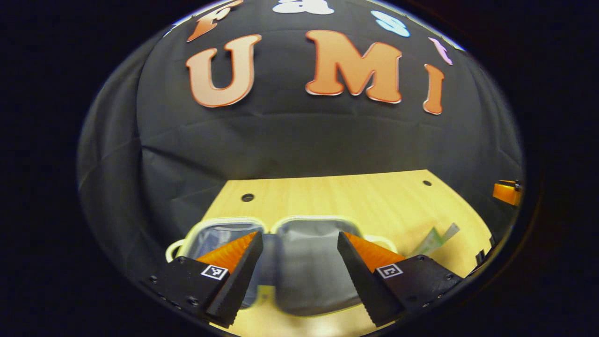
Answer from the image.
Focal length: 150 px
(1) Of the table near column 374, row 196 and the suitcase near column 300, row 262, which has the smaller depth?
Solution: The suitcase.
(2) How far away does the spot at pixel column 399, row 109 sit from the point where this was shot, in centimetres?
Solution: About 45.3 cm.
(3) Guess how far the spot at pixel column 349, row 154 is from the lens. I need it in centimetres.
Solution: About 59.6 cm.
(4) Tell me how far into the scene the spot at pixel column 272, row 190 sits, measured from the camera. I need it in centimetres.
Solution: About 57.8 cm.
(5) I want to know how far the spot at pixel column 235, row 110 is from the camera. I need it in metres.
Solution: About 0.479 m.
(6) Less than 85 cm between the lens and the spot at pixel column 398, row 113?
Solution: Yes.
